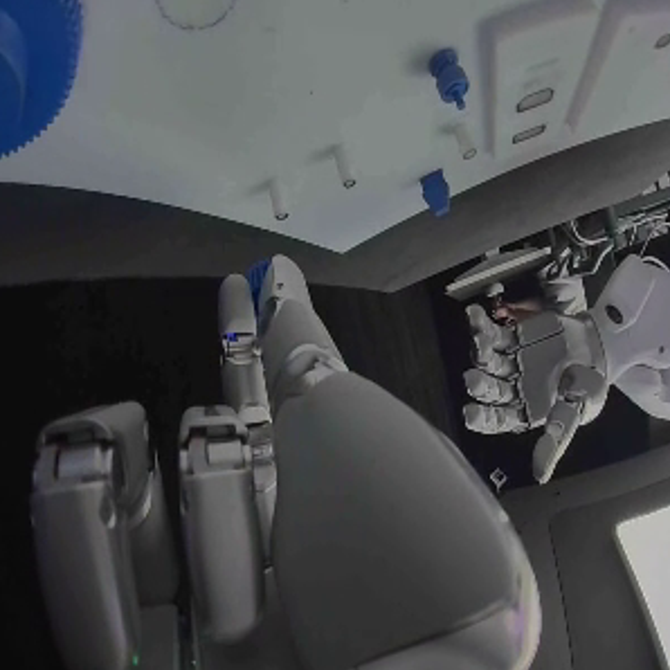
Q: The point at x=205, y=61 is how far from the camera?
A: 8.7 cm.
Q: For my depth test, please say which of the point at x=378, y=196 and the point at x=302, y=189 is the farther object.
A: The point at x=378, y=196.
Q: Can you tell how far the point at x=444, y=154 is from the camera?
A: 19.8 cm.
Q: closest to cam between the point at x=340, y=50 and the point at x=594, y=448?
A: The point at x=340, y=50.
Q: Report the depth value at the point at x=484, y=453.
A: 285.7 cm.
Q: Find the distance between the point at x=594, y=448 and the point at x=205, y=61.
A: 377.9 cm.
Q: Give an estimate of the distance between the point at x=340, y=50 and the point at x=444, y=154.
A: 12.3 cm.
